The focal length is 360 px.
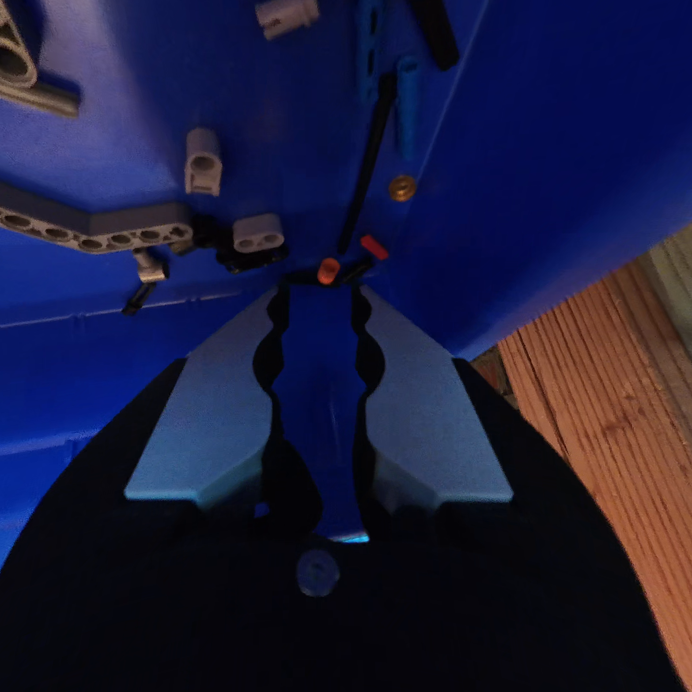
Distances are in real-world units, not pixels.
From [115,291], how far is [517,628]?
14.6 cm

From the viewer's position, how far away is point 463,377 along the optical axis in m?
0.091

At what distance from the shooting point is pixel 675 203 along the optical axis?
5.0 cm

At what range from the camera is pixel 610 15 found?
0.154ft

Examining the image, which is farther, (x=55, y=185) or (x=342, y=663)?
(x=55, y=185)

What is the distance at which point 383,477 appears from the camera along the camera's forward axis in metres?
0.071

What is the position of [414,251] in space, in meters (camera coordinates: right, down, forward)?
(0.023, -0.033, 0.123)

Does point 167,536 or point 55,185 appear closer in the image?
point 167,536

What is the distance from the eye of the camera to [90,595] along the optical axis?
4.7 cm

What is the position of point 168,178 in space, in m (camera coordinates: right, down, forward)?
(-0.045, -0.043, 0.085)

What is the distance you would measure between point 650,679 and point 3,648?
3.17 inches

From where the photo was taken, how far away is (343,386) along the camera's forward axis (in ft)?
0.481

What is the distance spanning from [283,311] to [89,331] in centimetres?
8.3

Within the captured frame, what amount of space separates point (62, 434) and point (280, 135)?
133mm

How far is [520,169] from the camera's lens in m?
0.068

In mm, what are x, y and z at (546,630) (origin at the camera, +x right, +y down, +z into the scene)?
(24, 35, 48)

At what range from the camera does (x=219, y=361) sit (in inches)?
3.58

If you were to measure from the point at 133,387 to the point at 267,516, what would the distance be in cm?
7.2

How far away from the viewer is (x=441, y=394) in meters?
0.086

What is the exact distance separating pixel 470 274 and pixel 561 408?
1.068ft

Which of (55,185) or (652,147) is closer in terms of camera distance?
(652,147)
